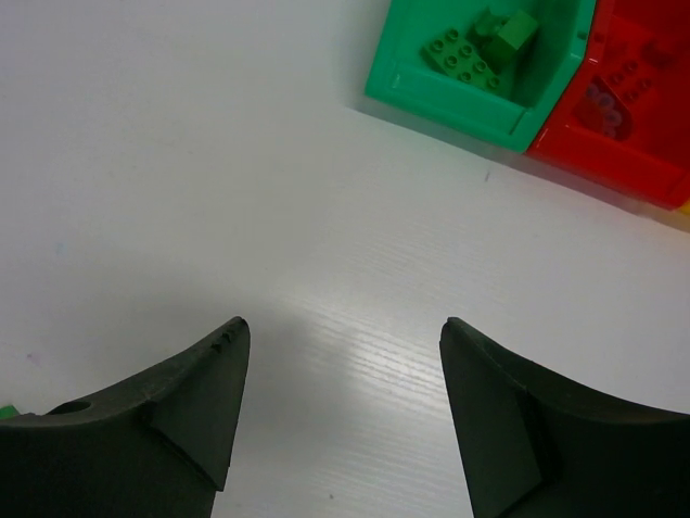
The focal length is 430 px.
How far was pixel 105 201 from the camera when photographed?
279 millimetres

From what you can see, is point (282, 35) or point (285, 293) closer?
point (285, 293)

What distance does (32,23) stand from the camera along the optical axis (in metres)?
0.295

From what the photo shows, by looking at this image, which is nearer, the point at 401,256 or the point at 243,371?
the point at 243,371

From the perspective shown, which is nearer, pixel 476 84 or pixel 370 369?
pixel 370 369

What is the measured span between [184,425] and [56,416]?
2.6cm

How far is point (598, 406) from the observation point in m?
0.071

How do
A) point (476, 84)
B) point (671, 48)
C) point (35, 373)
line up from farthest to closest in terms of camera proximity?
point (671, 48) > point (476, 84) > point (35, 373)

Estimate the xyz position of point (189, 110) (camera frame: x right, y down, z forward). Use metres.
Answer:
(-0.108, -0.104, 0.297)

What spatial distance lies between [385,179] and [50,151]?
225 mm

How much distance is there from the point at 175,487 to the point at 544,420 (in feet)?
0.233

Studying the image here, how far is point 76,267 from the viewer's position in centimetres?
26.8

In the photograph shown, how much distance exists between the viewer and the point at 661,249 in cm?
32.4

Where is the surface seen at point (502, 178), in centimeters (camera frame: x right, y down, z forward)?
(11.9, -6.0, 31.8)

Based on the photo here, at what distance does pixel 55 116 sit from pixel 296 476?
282mm

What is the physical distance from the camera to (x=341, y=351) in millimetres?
279

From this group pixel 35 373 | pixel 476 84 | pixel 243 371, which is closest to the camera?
pixel 243 371

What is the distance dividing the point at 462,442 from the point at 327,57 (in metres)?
0.288

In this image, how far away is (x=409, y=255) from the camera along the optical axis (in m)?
0.297

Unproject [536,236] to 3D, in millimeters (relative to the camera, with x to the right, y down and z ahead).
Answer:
(142, -17, 312)

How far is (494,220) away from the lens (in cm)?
31.1

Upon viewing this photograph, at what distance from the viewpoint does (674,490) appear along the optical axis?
0.047m

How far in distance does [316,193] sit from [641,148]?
0.260m
